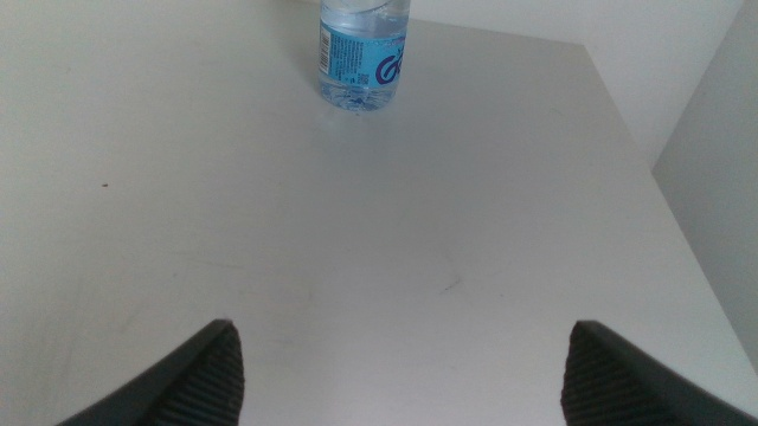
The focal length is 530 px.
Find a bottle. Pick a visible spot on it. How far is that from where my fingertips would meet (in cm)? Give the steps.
Where the fingertips would meet: at (404, 360), depth ≈ 11.9 cm
Bottle: at (364, 24), depth ≈ 38.0 cm
Forward = object depth - fingertip depth = 38.0 - 11.9 = 26.1 cm
Right of the fingertips ≈ -1.2 cm
Down from the fingertips ≈ -16.8 cm
Distance = sqrt(forward^2 + right^2 + down^2) = sqrt(26.1^2 + (-1.2)^2 + (-16.8)^2) = 31.1 cm
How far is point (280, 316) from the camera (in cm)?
27.0
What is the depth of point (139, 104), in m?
0.41
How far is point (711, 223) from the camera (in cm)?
58.0
